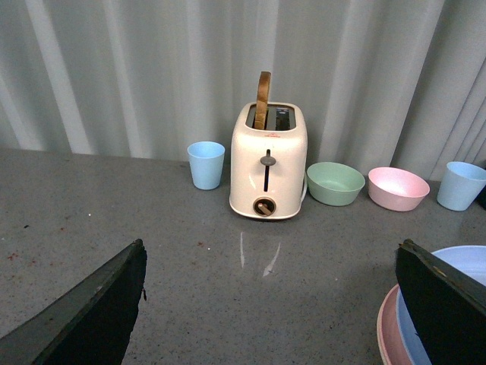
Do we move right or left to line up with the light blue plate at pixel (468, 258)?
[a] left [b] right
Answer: b
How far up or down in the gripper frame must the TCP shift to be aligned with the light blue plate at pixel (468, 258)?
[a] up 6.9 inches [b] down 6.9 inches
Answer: b
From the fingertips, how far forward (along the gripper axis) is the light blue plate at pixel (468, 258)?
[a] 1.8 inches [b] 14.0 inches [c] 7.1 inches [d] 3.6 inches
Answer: c
